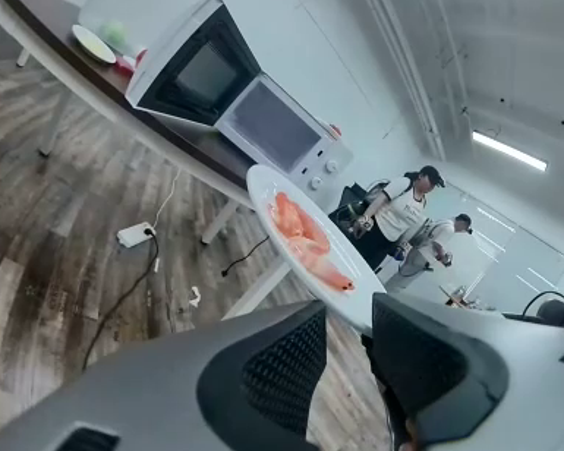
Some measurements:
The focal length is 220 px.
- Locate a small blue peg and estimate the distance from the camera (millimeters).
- I'd need a view that shows the small blue peg, and this one doesn't.
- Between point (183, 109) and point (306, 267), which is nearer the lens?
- Point (306, 267) sits closer.
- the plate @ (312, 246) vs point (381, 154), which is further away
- Point (381, 154) is deeper.
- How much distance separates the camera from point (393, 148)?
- It's 3342 mm away.
